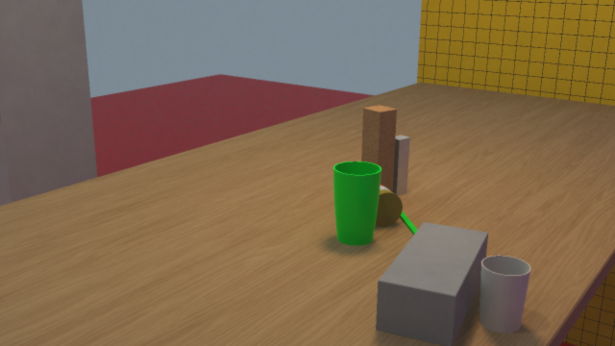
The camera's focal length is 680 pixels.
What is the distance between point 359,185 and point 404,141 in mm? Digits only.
252
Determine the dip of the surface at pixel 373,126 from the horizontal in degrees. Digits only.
90
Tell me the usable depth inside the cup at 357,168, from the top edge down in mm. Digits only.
105
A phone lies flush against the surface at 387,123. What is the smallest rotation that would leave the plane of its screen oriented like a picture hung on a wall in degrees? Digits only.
0
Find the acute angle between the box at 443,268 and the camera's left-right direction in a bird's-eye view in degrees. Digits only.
66
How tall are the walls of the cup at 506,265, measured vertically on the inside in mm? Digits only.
66
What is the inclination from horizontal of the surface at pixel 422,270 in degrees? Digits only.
0
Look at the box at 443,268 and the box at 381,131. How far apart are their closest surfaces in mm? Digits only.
249
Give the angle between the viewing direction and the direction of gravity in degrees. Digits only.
73
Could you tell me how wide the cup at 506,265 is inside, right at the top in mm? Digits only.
51
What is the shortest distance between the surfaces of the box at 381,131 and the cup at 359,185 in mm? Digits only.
134
